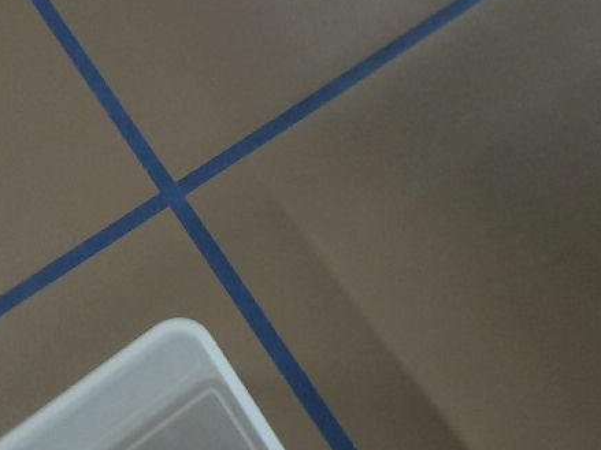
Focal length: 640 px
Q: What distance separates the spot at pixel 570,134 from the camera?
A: 14.5 inches
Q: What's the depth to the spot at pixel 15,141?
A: 14.6 inches
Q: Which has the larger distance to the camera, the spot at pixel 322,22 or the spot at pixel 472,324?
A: the spot at pixel 322,22
